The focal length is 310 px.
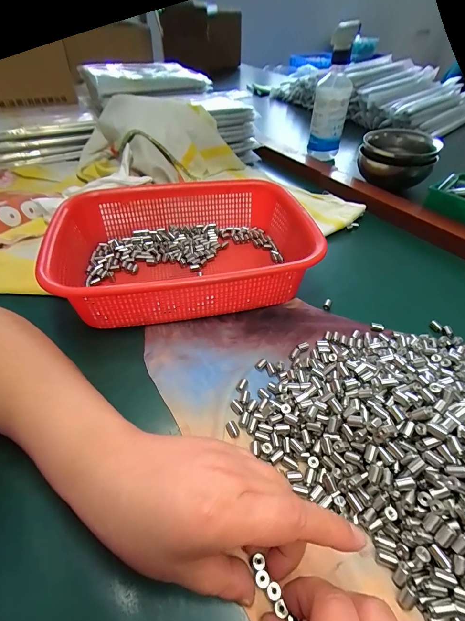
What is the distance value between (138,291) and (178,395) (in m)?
0.098

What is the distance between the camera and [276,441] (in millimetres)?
238

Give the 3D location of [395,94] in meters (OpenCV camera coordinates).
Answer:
(0.430, -0.570, 0.814)

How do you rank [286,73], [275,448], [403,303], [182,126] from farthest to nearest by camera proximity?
[286,73] > [182,126] > [403,303] > [275,448]

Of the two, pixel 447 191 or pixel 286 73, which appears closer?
pixel 447 191

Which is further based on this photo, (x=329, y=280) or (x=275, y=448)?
(x=329, y=280)

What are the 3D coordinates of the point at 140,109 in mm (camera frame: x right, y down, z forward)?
(-165, -358, 545)

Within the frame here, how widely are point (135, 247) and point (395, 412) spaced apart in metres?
0.349

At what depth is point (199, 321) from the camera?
334 mm

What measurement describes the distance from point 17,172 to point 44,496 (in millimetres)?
634

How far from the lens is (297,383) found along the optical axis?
27.0 cm

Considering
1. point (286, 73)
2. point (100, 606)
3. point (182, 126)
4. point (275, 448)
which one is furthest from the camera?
point (286, 73)

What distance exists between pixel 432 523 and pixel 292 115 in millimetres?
1175

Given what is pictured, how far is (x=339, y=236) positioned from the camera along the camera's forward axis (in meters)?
0.481

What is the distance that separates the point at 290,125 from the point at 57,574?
1237 mm

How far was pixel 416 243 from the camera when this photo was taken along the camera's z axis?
0.485 m

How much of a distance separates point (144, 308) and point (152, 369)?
0.060 meters

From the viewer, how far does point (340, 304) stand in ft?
1.745

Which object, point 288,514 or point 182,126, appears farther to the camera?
point 182,126

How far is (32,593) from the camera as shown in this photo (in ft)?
0.579

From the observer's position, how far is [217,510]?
0.146 metres

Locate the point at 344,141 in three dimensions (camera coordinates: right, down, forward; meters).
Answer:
(0.334, -0.505, 0.918)

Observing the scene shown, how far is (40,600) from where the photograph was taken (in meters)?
0.175
